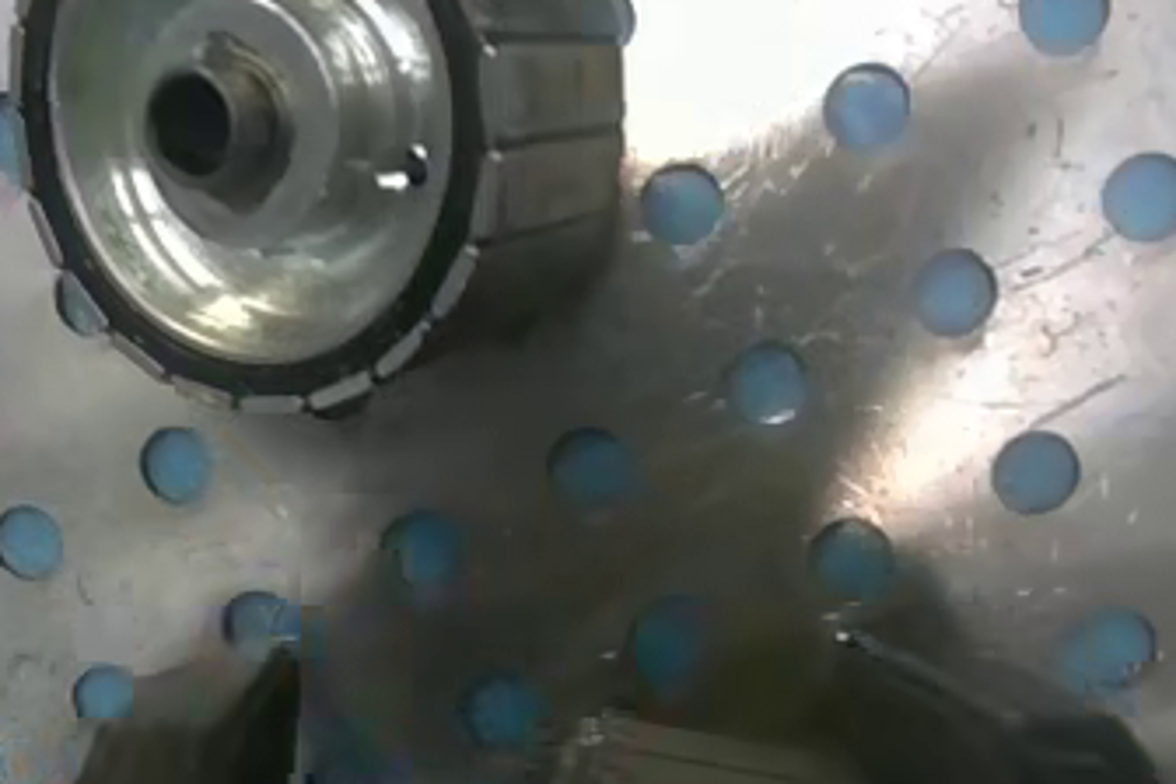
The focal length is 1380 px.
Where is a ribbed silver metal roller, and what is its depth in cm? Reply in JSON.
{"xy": [323, 57], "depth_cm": 8.0}
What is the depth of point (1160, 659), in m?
0.103
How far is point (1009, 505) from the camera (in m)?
0.103
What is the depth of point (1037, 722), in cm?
9.2
